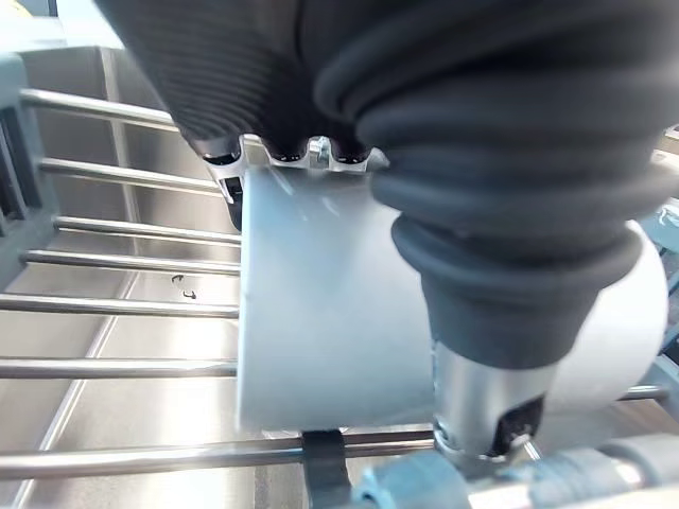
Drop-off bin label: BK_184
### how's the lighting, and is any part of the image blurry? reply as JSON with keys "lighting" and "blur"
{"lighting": "bright", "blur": true}

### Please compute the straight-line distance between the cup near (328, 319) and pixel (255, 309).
Around 2cm, point to point.

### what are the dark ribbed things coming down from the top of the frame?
They look like the gripper's fingers, covered in dark ribbed sleeves.

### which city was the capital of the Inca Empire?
Cusco was the capital of the Inca Empire.

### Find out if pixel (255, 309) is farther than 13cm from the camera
no

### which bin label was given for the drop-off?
The drop-off bin label is BK_184.

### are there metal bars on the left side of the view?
Yes, several.

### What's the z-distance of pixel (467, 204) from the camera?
That's 5cm.

